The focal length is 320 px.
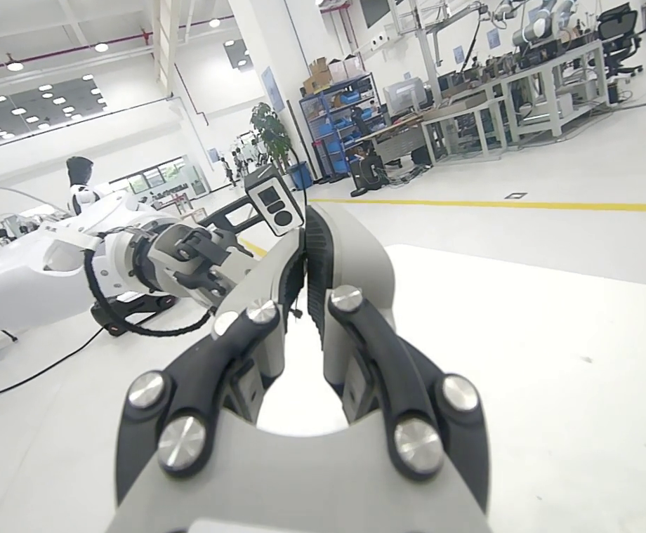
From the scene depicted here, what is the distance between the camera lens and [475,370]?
457 mm

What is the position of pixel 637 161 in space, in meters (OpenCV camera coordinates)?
(2.236, -0.769, 2.284)

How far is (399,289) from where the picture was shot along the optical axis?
684 millimetres

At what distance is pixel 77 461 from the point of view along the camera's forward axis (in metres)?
1.589

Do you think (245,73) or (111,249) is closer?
(111,249)

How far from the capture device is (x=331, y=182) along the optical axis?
521.3cm

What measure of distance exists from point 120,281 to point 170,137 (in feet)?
25.443

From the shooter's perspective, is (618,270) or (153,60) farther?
(153,60)

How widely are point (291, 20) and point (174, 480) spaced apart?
5.730 m

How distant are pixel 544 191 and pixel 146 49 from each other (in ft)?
26.766

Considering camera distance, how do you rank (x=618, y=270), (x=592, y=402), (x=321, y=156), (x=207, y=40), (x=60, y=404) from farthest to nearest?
1. (x=207, y=40)
2. (x=321, y=156)
3. (x=60, y=404)
4. (x=618, y=270)
5. (x=592, y=402)

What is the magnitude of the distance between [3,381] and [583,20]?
7340 mm

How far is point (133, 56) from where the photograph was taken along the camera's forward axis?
6169 millimetres

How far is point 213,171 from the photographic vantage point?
22.185 ft

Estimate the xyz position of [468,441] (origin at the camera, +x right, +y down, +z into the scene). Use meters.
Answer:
(0.028, 0.033, 0.067)

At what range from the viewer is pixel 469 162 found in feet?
12.061

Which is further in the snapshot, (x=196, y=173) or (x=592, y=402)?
(x=196, y=173)

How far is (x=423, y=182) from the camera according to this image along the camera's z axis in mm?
3632

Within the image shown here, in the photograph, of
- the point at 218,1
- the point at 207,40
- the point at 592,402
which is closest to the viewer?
the point at 592,402

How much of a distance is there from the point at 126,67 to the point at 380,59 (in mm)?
5535

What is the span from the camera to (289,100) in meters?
4.600

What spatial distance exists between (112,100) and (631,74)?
29.487ft

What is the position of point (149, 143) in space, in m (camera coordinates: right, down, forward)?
(-3.913, -2.778, 6.448)
